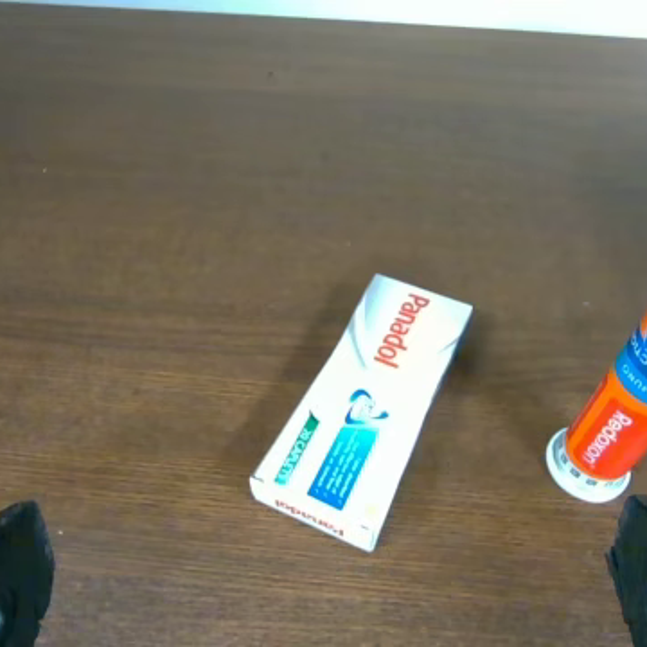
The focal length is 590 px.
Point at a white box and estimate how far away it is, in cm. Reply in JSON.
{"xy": [326, 477], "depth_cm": 21.4}
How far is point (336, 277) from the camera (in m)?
0.326
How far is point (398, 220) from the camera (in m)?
0.361
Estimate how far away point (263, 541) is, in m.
0.227
